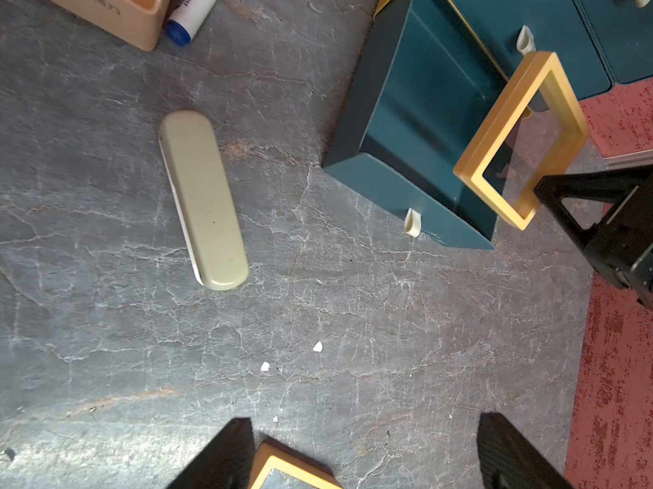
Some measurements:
L/R offset to the pale beige box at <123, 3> from the tips?
A. right 12.7 cm B. left 12.7 cm
Answer:
B.
L/R offset to the white marker at <188, 17> from the tips?
A. right 11.7 cm B. left 11.7 cm
Answer:
B.
Along the gripper's pointing direction, would the white marker at <188, 17> lie beyond a 39 cm advance?
A. Yes B. No
Answer:
B.
How far ahead along the tool axis is the pale beige box from the TCP?
A. 7.4 cm B. 13.8 cm
Answer:
B.
For the pale beige box, give the up-or-down offset from the gripper's boresight in the wrist image.
A. down 12.3 cm B. up 12.3 cm
Answer:
B.
